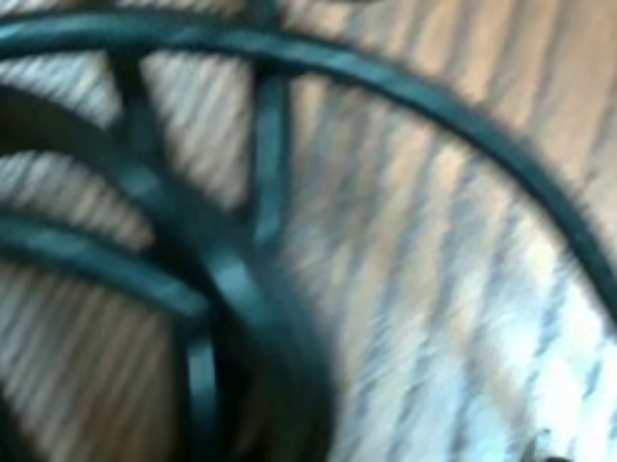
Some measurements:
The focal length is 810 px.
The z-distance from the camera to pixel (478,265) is 13.5cm.
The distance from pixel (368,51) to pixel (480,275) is 4.1cm.
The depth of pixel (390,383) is 13.2cm.
